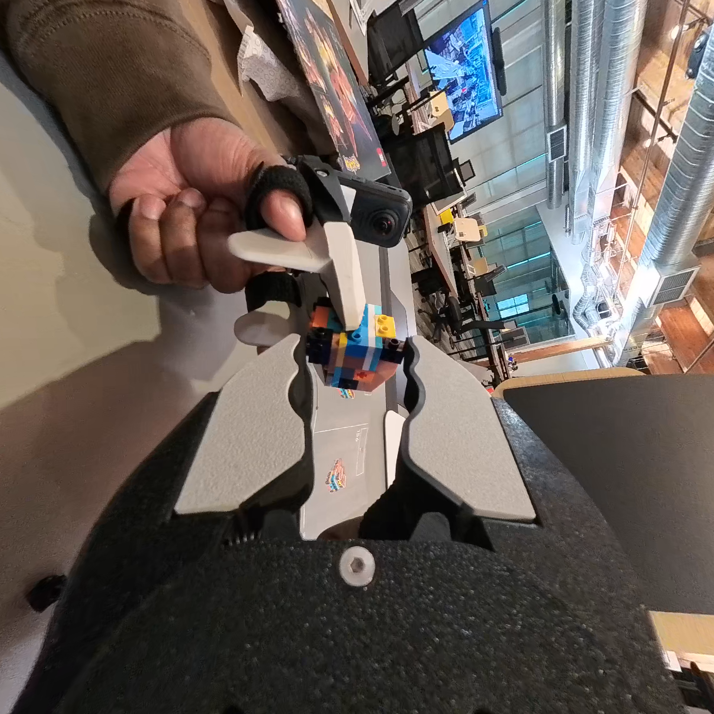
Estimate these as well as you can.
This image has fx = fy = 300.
Tell me whether pixel (644, 500) is closer to the camera than pixel (615, 99).
yes
the depth at pixel (128, 116), in centimetres? No need to be exact. Tell me briefly.
16 cm or so.
What's the depth of pixel (572, 150) in this frame, in centimetres? No need to be exact. Answer in a sentence.
It's roughly 481 cm from the lens.
Tell me: pixel (493, 61) or pixel (247, 568), which is nearer the camera? Answer in a sentence.
Pixel (247, 568) is closer to the camera.
